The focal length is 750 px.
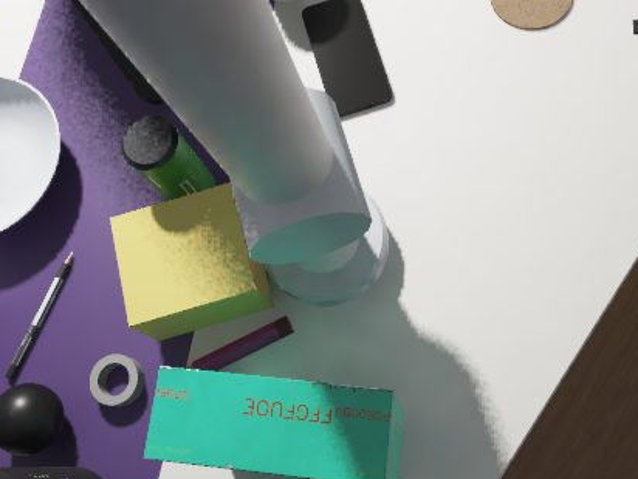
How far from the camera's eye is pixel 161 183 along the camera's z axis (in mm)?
706

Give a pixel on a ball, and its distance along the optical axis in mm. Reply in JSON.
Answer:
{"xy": [27, 419], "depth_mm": 695}

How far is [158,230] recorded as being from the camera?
709 millimetres

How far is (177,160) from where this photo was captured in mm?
685

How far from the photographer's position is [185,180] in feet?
2.36

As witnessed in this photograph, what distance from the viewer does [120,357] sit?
74.4 cm

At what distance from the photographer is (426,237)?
2.471 ft

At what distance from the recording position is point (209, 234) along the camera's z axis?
27.55 inches

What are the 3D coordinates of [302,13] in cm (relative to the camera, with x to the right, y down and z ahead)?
(-1.8, -25.4, 83.8)

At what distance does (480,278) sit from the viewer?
734mm
